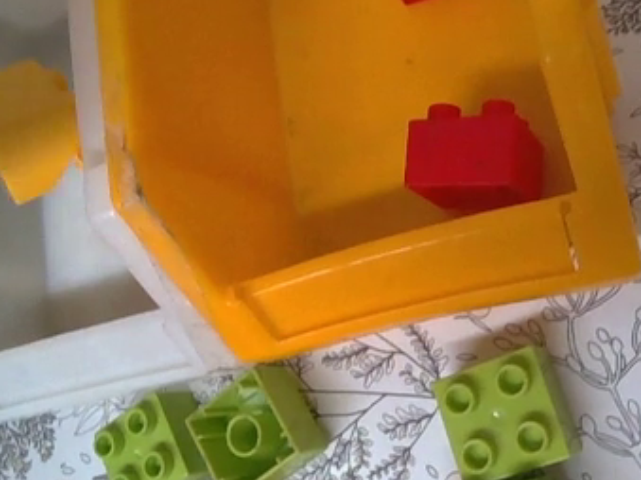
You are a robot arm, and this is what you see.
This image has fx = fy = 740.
the orange-yellow bin seen at 345,278 observed depth ... 8 inches
depth reading for the surface at 505,327 ... 9 inches
range the orange-yellow bin seen at 345,278 to the surface at 301,337 ... 1 inch
depth reading for the surface at 271,378 ... 9 inches
